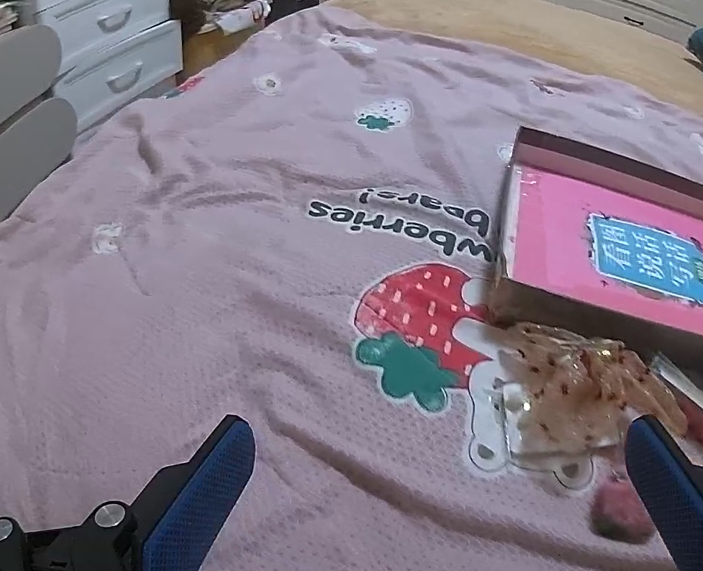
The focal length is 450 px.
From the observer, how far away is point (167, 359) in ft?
0.825

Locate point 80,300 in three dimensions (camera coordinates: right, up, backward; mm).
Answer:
(-195, -9, -282)

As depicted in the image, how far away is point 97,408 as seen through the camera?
0.227 meters

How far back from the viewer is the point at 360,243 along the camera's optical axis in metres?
0.325

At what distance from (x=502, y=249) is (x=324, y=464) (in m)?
0.166

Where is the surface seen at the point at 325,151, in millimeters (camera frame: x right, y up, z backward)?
(-26, 122, -402)

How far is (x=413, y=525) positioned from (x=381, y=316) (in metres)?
0.128

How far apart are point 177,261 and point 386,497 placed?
0.695ft

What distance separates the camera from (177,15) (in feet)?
4.214

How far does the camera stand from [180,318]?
272 millimetres

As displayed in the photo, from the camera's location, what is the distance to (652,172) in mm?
374

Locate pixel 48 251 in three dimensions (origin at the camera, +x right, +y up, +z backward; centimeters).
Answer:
(-25.6, 2.9, -31.7)

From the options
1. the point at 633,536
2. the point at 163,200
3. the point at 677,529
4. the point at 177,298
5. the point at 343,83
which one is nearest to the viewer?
the point at 677,529

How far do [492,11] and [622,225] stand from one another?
3.194ft

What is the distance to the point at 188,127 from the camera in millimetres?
427

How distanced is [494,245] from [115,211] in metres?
0.311

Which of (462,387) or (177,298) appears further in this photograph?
(177,298)

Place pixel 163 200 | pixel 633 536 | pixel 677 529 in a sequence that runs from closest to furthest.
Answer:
pixel 677 529
pixel 633 536
pixel 163 200

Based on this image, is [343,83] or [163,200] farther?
[343,83]

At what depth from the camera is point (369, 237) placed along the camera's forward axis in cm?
33.0

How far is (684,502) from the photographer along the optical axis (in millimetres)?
64

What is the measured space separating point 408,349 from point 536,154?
0.269 meters

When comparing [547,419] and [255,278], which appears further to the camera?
[255,278]
